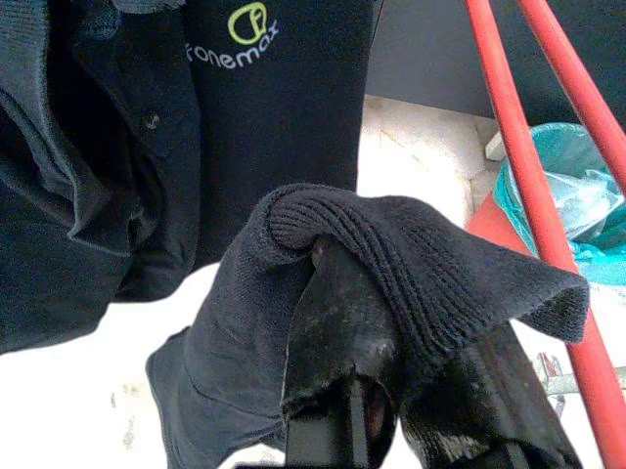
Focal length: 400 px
Question: Measure how far the surface at (128, 332) and the surface at (496, 271) are from each other. Measure in centimeters. Reply in plain English.
Answer: The Euclidean distance from the surface at (128, 332) to the surface at (496, 271) measures 74 cm.

Question: Give the depth of the surface at (128, 332) relative to the camera. Measure in centimeters. Reply in plain English.
Answer: Along the camera's viewing axis, the surface at (128, 332) is 69 cm out.

Question: Guess how far the surface at (129, 417) is from the lens. Measure in centimeters. Reply in plain English.
Answer: In camera coordinates, the surface at (129, 417) has a depth of 64 cm.

Question: Quick one: depth of the surface at (496, 271)? Measure in centimeters. Reply in plain English.
Answer: The range from the camera to the surface at (496, 271) is 6 cm.

